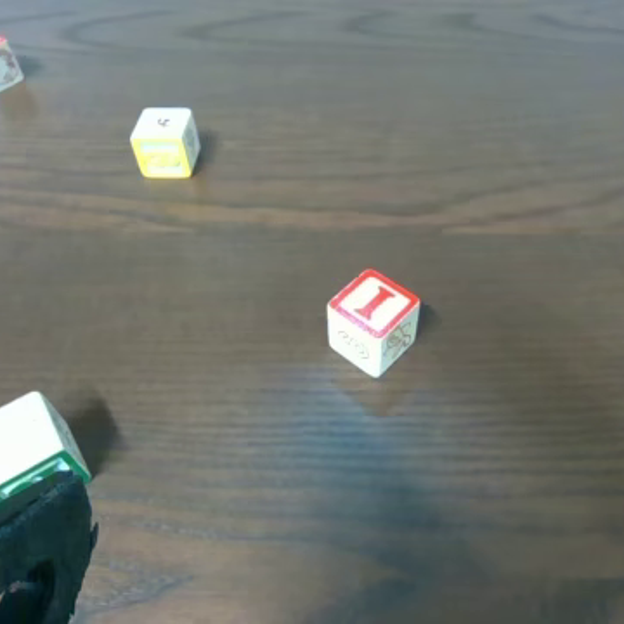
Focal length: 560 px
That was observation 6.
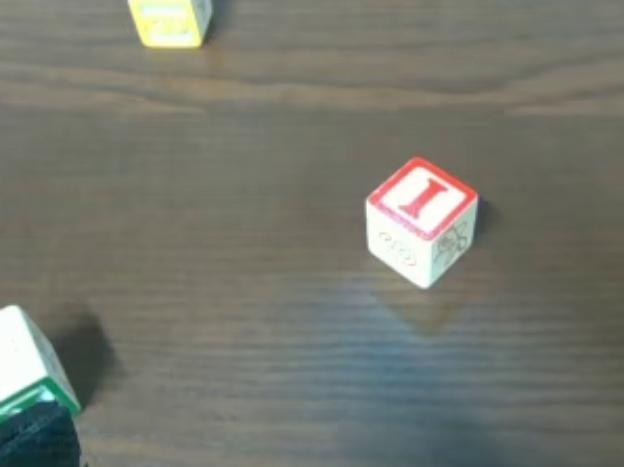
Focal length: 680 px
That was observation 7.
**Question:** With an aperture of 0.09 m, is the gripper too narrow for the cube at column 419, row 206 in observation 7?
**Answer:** No

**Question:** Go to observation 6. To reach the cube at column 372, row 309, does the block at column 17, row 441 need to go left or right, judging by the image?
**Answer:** Right

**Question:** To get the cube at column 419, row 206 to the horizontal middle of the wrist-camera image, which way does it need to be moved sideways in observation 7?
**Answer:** Left

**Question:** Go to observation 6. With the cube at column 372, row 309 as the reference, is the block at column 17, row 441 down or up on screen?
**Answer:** Down

